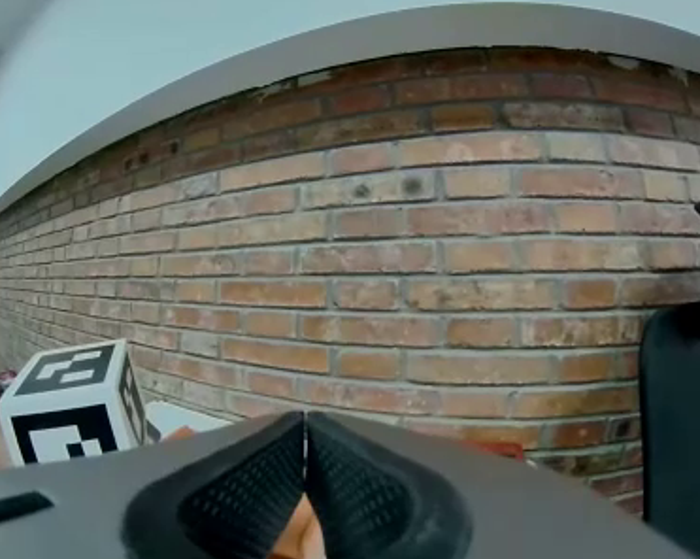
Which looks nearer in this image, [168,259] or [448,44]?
[448,44]

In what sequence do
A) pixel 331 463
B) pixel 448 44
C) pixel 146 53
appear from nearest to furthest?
1. pixel 331 463
2. pixel 448 44
3. pixel 146 53

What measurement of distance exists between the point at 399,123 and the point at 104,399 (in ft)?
1.656

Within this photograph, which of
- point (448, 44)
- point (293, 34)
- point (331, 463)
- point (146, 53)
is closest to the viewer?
point (331, 463)

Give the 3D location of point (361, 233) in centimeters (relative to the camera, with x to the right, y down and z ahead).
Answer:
(1.9, -7.5, 46.2)

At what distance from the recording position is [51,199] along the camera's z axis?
0.715 metres

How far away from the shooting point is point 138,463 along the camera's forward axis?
57mm

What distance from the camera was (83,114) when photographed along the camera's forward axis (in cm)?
45.9

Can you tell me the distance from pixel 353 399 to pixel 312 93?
55.7 cm

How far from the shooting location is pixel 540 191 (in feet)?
1.296

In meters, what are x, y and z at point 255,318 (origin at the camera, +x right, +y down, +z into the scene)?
(-0.174, 0.074, 0.509)

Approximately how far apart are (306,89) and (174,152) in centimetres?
34.4

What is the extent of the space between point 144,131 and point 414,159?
68.1 cm

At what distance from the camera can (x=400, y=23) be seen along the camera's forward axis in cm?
32.1

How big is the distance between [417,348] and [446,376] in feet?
0.208

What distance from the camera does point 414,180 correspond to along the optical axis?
439 millimetres

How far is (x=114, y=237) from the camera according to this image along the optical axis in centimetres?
60.9

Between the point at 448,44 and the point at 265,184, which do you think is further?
the point at 265,184

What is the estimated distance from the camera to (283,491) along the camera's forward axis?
0.090 metres

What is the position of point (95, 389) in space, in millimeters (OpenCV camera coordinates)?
(-113, 52, 95)

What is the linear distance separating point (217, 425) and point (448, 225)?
56.8 centimetres

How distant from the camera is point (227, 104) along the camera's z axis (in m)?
0.513

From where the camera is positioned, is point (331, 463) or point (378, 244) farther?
point (378, 244)
